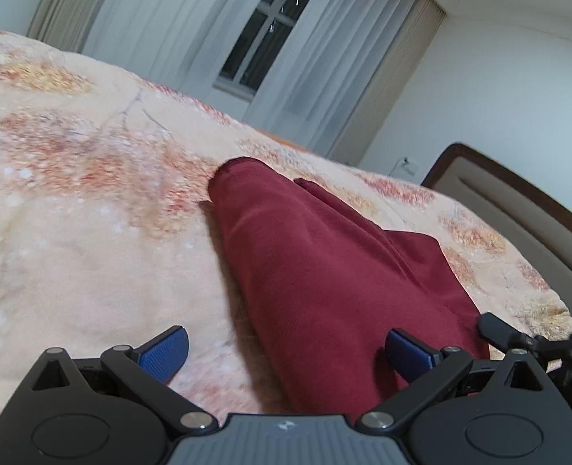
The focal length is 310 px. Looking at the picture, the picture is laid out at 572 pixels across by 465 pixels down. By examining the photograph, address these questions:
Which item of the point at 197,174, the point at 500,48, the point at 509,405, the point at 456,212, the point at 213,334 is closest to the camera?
the point at 509,405

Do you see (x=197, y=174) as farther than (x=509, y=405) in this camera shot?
Yes

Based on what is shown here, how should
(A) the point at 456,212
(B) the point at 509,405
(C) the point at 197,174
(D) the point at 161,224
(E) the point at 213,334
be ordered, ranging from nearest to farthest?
1. (B) the point at 509,405
2. (E) the point at 213,334
3. (D) the point at 161,224
4. (C) the point at 197,174
5. (A) the point at 456,212

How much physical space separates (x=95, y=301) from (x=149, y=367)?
2.38 inches

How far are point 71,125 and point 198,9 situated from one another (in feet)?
7.48

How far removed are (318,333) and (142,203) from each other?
0.16 meters

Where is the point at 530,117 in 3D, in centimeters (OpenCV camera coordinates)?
(163.9, -82.1, 148.7)

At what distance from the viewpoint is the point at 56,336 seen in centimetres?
10.2

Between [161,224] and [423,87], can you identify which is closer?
[161,224]

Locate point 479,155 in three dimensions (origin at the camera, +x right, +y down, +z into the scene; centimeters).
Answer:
(124.9, -52.4, 167.9)

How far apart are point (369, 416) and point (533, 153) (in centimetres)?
216.3

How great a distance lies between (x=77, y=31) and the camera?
4.988 feet

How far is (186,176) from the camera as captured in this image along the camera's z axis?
0.29 m

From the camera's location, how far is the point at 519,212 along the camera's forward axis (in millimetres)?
1327

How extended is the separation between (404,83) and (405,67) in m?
0.17

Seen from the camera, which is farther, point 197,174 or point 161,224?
point 197,174

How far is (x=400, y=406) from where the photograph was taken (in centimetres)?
6.2

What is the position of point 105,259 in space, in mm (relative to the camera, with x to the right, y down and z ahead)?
(-103, 14, 155)

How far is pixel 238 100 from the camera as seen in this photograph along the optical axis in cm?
237.9

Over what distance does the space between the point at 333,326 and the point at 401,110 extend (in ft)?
9.63

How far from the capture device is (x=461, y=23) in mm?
2082

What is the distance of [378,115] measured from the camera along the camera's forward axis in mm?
2728

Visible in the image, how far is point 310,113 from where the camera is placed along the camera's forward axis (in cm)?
259.5
